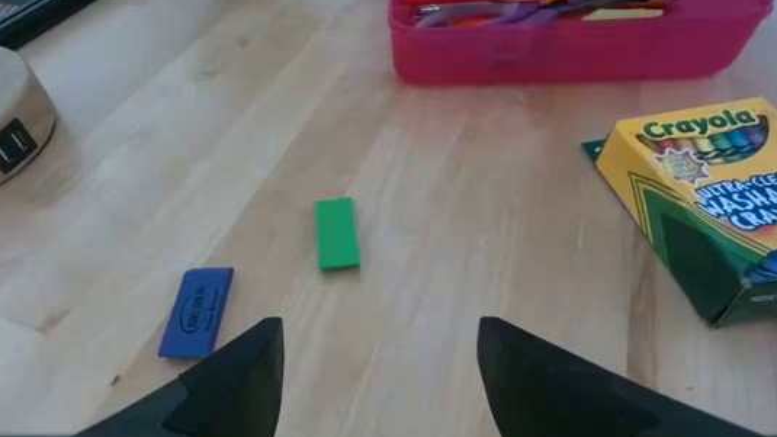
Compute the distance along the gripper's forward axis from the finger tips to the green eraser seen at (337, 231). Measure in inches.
4.7
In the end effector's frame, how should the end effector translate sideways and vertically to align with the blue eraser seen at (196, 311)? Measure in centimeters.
7.3 to the left, 3.5 down
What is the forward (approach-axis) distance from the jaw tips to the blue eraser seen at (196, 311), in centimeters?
8.6
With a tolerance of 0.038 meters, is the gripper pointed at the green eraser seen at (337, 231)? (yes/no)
yes
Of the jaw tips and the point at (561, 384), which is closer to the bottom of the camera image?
the point at (561, 384)
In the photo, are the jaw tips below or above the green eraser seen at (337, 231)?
below
